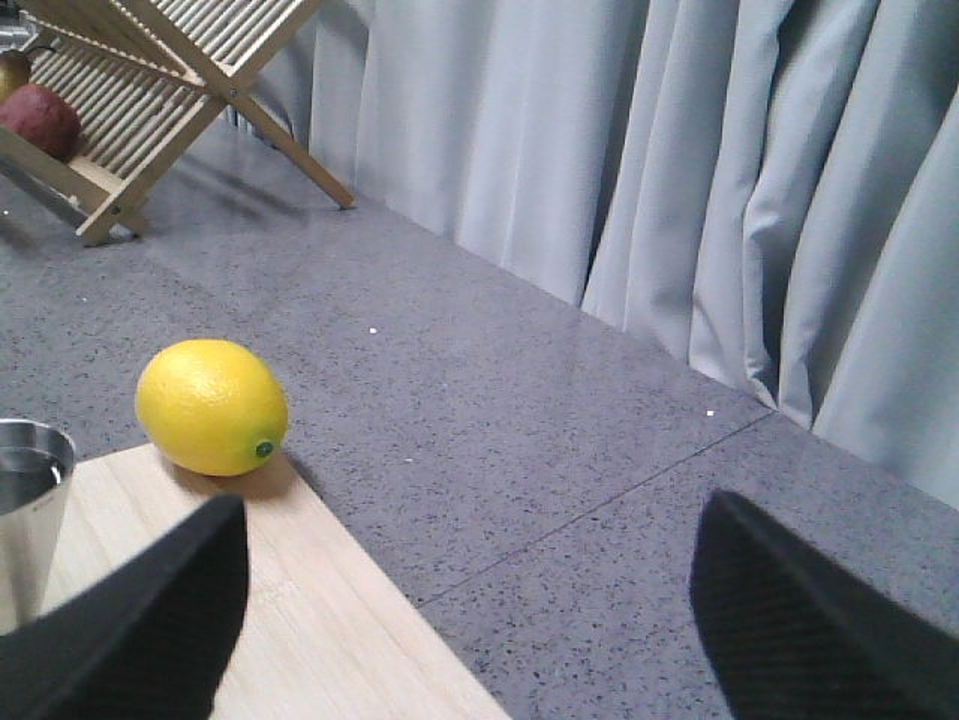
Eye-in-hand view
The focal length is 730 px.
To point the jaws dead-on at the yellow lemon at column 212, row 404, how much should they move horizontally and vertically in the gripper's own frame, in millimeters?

127 mm left, 79 mm down.

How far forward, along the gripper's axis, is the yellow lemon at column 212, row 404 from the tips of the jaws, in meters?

0.221 m.

